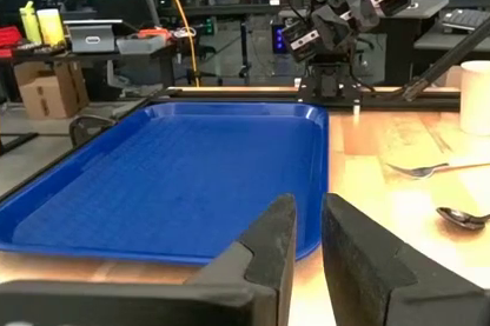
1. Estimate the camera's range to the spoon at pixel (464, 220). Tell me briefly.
Roughly 38.3 centimetres from the viewpoint.
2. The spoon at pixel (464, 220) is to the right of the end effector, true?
Yep
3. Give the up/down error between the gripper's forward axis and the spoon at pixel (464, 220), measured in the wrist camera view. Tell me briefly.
The spoon at pixel (464, 220) is 14.8 centimetres down.
